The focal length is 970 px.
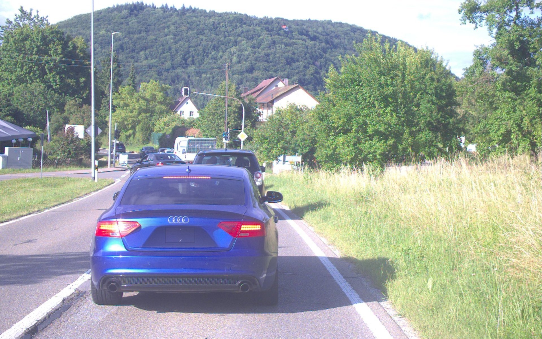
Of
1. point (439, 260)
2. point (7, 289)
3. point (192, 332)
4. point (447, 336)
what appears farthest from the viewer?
point (439, 260)

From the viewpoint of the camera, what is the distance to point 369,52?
43.2m

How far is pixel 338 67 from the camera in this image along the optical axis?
42.6 m

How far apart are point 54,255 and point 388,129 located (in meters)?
28.3

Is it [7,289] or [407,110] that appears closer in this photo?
[7,289]

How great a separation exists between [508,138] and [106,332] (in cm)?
3149

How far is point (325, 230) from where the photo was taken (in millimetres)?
18548

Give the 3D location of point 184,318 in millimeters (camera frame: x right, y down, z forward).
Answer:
(-780, 1396, 8917)

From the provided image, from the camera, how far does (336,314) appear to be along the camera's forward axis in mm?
9304

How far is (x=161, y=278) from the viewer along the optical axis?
8.42 m

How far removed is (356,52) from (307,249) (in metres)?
29.2

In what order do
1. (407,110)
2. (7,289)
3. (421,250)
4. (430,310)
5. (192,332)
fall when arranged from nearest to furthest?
1. (192,332)
2. (430,310)
3. (7,289)
4. (421,250)
5. (407,110)

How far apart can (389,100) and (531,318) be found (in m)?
34.3

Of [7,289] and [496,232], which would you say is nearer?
[7,289]

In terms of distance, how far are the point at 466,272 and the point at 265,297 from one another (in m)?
2.82

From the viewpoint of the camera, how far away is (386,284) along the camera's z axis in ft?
36.0

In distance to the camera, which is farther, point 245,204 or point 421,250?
point 421,250

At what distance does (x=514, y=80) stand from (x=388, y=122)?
663 centimetres

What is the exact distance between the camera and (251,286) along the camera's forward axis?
28.3 feet

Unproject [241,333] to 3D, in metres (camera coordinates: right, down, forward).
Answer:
(-0.24, 1.42, 8.29)

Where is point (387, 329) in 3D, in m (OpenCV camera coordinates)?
(1.03, 1.42, 8.46)

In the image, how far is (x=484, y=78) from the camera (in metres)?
39.6

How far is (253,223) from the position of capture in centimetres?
864
